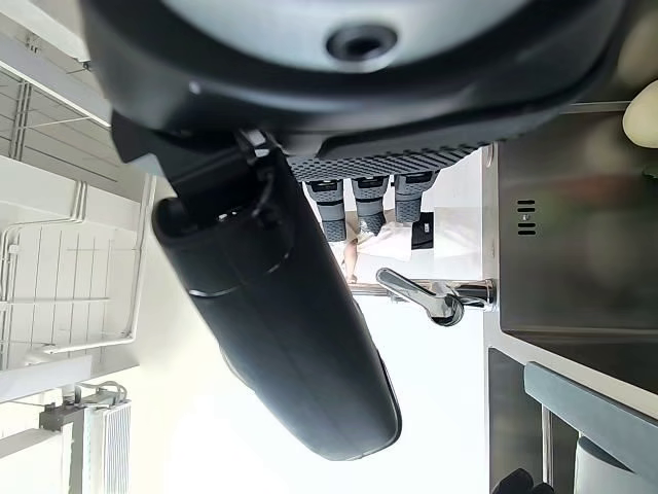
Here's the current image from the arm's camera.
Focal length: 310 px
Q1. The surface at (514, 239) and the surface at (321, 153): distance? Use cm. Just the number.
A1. 37.6

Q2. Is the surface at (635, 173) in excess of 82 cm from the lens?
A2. no

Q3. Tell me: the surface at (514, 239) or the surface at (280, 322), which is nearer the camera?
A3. surface at (280, 322)

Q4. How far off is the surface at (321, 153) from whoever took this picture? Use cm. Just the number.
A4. 6.4

